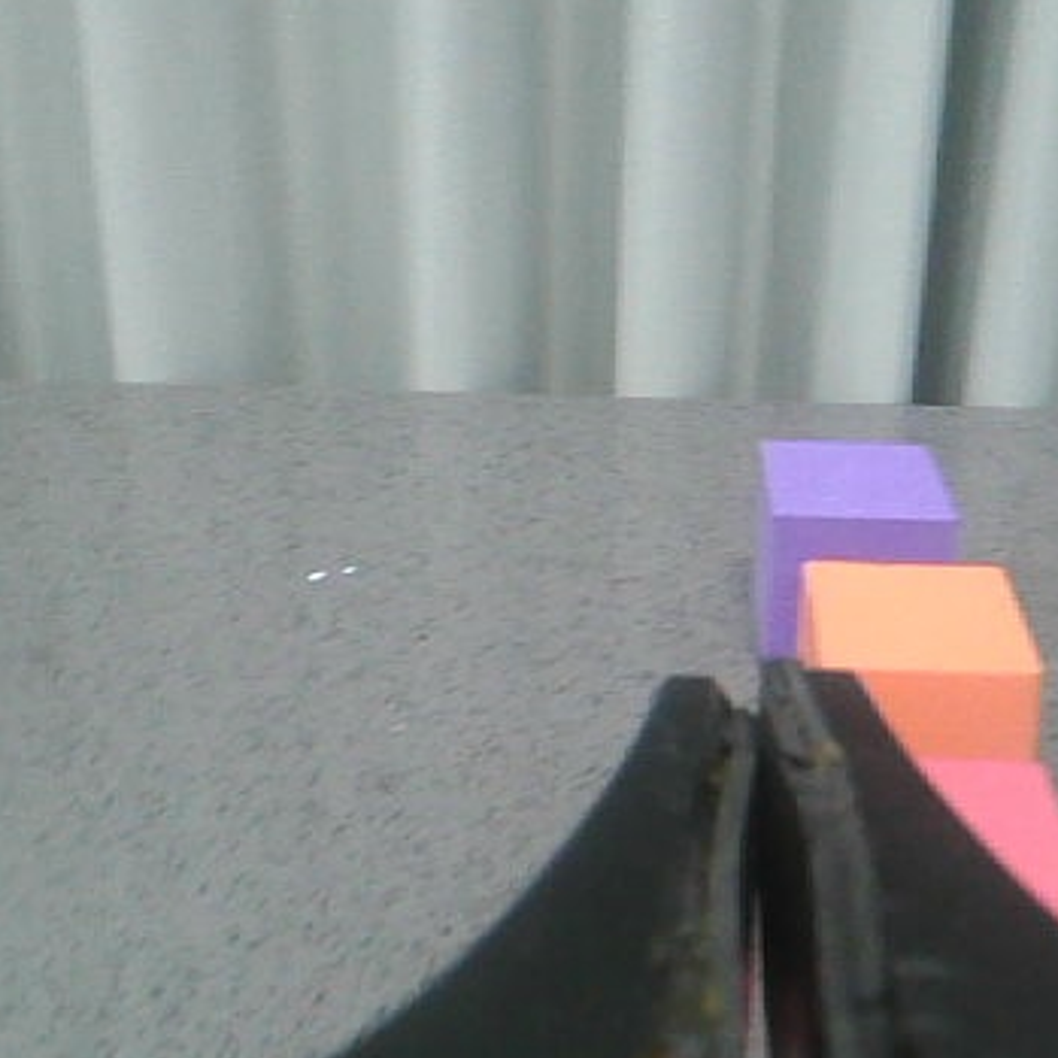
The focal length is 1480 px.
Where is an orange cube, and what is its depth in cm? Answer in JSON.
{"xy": [941, 650], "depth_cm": 40.2}
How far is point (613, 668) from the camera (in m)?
0.50
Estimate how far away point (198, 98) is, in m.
0.67
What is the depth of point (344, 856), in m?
0.41
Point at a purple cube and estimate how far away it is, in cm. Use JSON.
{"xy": [841, 501], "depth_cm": 48.8}
